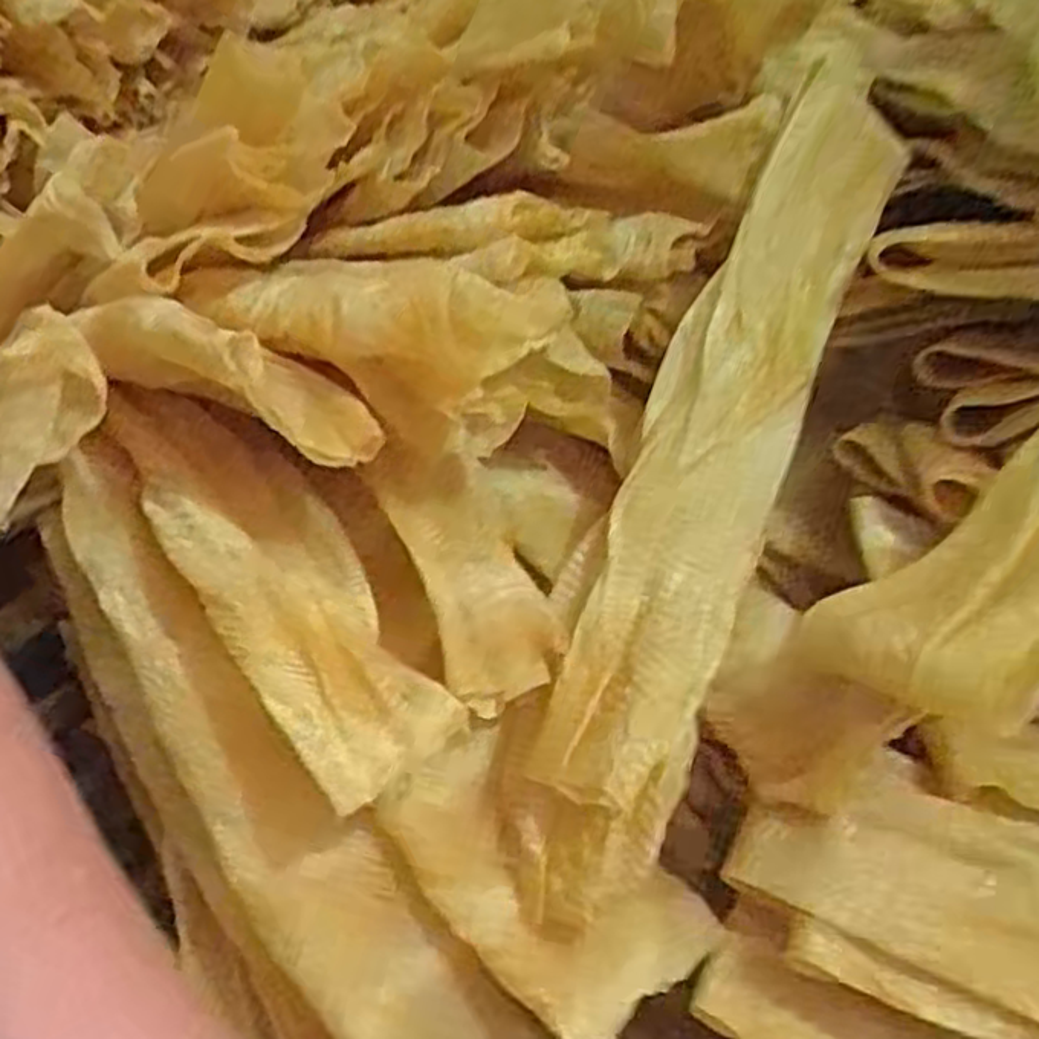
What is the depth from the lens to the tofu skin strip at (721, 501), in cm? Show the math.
Edges: (853, 87), (533, 926)
True size across the line of sight ~ 37.8 cm
Size in the image = sqrt((853 - 533)**2 + (926 - 87)**2) = 898 px
Focal length ~ 1030 px
Distance = focal length * true size / size in the image = 1030 * 37.8 / 898 = 43.4 cm
